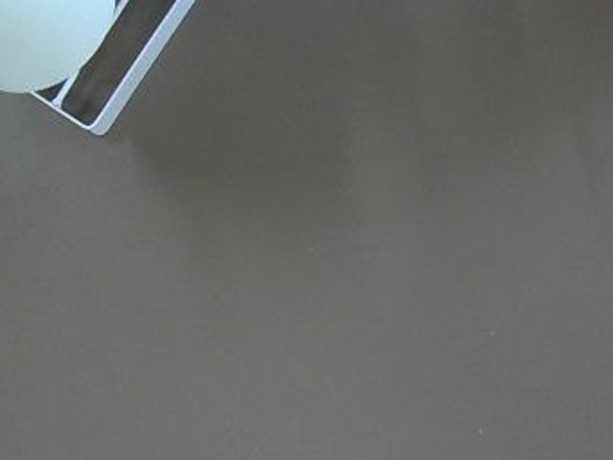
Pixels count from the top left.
Distance from the point at (239, 220) to the point at (248, 209)? Report lengths in centimetres.
0.7 centimetres.
Give the depth of the point at (527, 223) relative to the camera. Report lengths in centimetres.
40.3 centimetres.
distance from the point at (193, 20) to the point at (527, 223)? Report lengths in centimetres.
20.5 centimetres.
